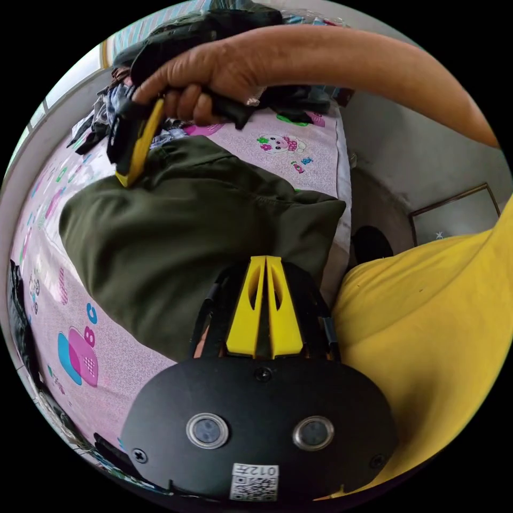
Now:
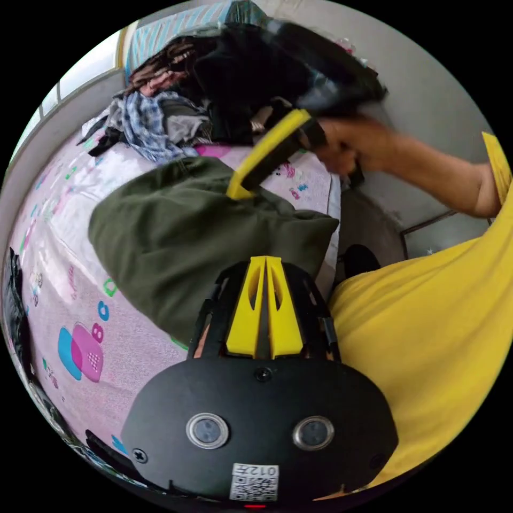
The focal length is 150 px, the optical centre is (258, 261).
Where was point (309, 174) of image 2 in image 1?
[313, 147]
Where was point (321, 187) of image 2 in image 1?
[328, 161]
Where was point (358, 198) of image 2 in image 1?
[364, 178]
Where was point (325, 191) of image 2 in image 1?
[332, 165]
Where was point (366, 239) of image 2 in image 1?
[375, 220]
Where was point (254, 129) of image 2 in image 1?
[248, 104]
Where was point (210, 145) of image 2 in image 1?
[199, 124]
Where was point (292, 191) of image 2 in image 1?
[295, 165]
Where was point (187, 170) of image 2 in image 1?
moved
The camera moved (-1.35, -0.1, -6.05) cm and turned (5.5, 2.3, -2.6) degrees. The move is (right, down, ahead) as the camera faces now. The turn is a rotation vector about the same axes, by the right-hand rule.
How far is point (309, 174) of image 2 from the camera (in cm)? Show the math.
In image 1: (313, 147)
Lens distortion: too large to triangulate
Depth by eye ≈ 49.7 cm
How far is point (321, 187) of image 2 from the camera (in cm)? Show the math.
In image 1: (328, 161)
Lens distortion: too large to triangulate
Depth by eye ≈ 48.4 cm
